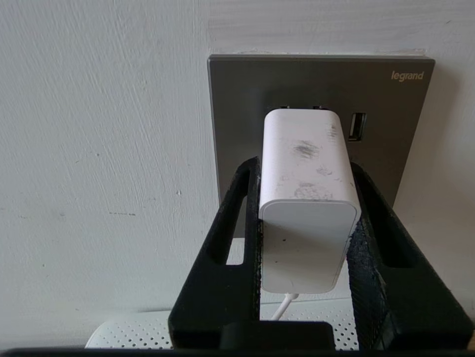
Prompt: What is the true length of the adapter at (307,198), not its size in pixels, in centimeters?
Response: 7.1

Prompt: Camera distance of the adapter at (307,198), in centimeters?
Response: 9.3

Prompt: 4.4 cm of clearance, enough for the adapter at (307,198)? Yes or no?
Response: yes

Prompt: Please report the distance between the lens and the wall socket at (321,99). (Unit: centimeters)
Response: 12.9

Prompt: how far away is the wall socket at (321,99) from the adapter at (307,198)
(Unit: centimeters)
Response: 5.3

